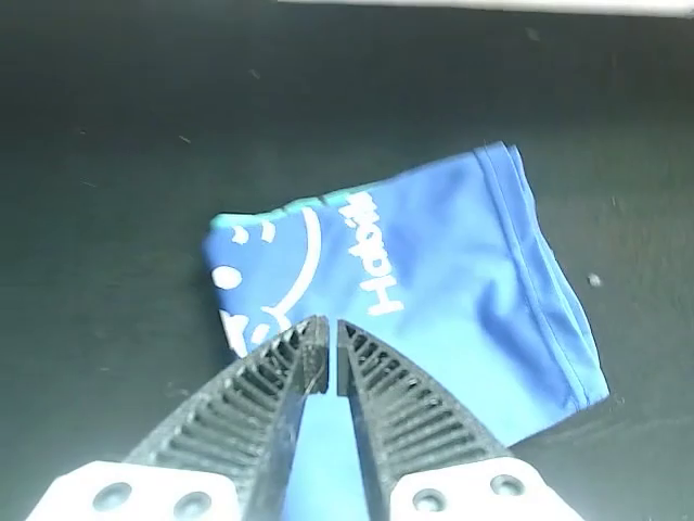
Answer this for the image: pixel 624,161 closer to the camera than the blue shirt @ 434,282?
no

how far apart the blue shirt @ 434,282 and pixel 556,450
0.127 meters

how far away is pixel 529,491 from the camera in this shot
0.076 meters

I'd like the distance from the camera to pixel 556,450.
0.290 meters

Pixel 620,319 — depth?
0.314 meters

